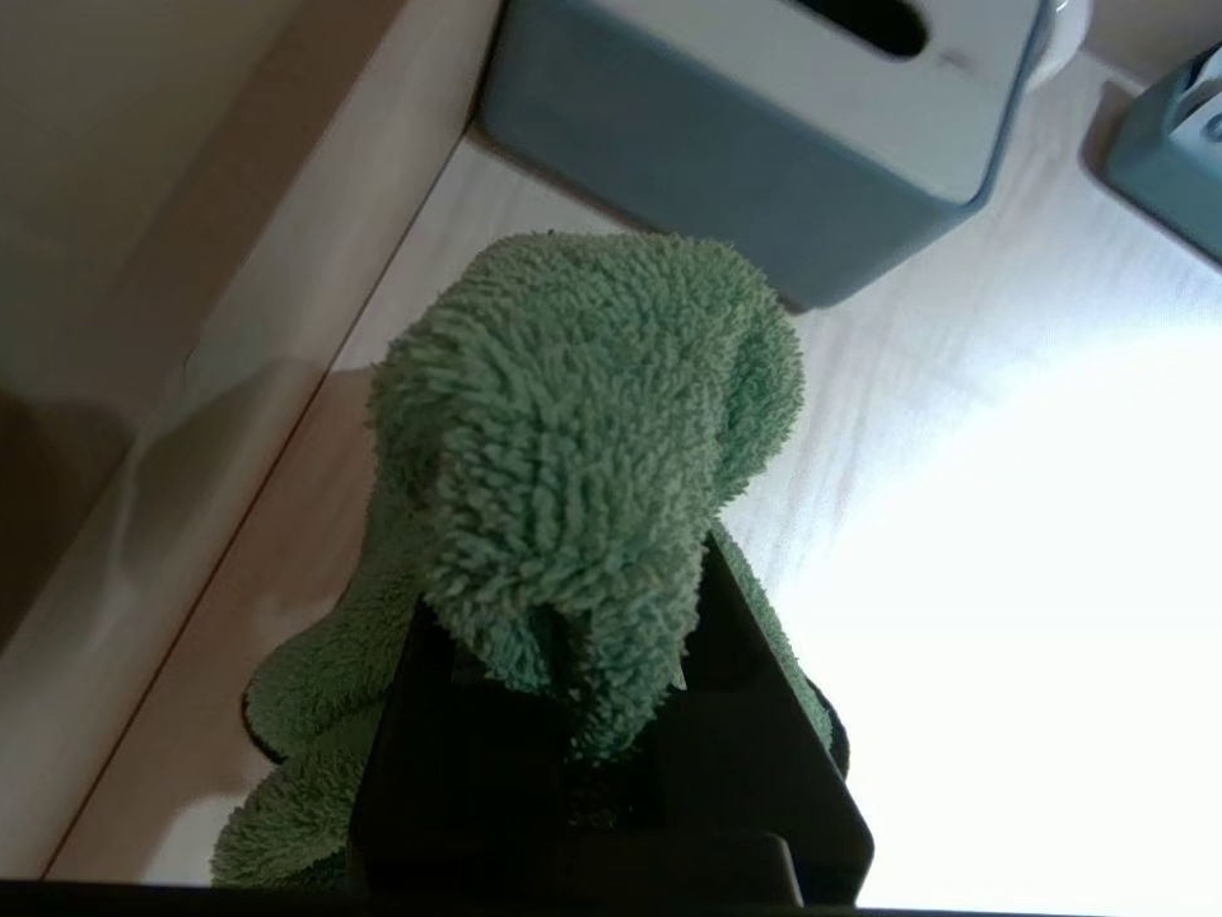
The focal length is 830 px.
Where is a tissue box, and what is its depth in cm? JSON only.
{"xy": [775, 125], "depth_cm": 25.2}
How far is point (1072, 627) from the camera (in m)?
0.337
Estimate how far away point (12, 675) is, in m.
0.129
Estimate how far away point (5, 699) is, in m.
0.131
